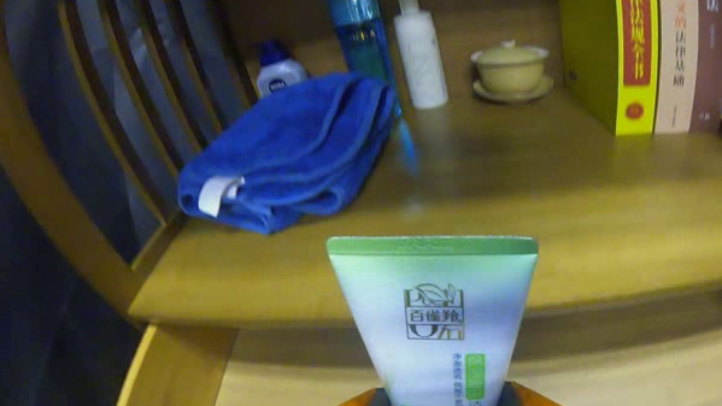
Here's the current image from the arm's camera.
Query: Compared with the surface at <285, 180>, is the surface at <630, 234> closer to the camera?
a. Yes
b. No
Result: a
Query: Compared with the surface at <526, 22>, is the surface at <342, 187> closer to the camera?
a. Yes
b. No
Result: a
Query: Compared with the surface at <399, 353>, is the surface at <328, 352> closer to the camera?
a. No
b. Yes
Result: a
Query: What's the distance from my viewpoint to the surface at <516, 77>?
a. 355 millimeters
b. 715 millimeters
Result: a
